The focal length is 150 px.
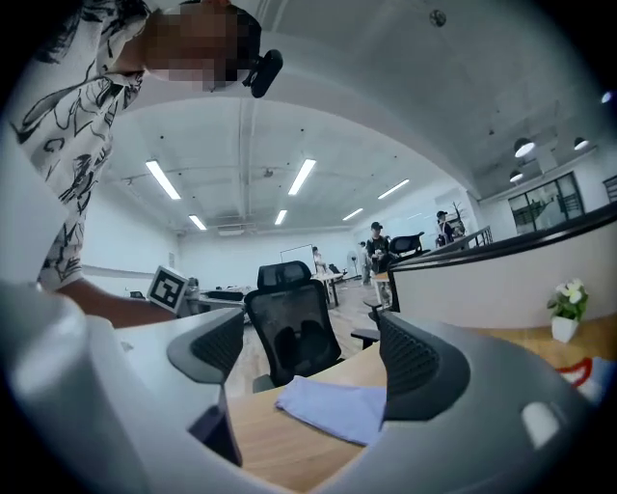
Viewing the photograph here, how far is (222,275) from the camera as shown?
15.461ft

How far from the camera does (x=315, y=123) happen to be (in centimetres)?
234.3

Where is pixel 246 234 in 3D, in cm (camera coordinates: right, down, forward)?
(-240.0, -25.0, 527.5)

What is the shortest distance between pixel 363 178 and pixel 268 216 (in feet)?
11.949

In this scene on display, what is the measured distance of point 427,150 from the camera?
1349 millimetres

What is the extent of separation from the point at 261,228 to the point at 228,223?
48.32 inches

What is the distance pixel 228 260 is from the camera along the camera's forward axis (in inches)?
192.60

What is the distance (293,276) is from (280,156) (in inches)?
119.56

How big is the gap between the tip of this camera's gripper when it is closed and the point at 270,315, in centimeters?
77.4

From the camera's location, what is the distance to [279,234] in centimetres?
558.5

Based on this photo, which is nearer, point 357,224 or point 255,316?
point 255,316

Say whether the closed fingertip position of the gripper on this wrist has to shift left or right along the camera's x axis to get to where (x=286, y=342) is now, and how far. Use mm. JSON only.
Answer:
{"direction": "left", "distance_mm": 120}

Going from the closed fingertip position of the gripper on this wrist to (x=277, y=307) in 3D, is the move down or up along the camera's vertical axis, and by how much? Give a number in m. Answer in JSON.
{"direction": "down", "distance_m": 0.329}

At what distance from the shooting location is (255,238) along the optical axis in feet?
17.494

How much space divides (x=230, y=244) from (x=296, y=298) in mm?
5060

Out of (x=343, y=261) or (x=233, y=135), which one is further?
(x=343, y=261)

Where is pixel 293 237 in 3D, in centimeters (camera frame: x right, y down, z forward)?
(-63.2, -14.7, 570.5)

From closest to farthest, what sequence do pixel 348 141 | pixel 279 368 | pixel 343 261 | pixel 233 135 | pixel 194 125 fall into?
pixel 279 368, pixel 194 125, pixel 233 135, pixel 348 141, pixel 343 261

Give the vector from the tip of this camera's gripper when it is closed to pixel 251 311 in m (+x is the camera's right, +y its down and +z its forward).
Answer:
(-0.316, 0.332, 0.624)

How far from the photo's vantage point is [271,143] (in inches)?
102.03

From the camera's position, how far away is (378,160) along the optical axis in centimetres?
360.0

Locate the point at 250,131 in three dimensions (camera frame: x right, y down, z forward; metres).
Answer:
(-1.022, -1.890, 2.063)

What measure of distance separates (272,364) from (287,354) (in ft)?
0.321

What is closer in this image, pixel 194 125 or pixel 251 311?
pixel 251 311

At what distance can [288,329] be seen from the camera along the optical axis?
75.3 centimetres

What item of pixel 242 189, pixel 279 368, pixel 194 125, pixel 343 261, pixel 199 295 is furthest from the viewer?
pixel 343 261

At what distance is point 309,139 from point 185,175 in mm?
2833
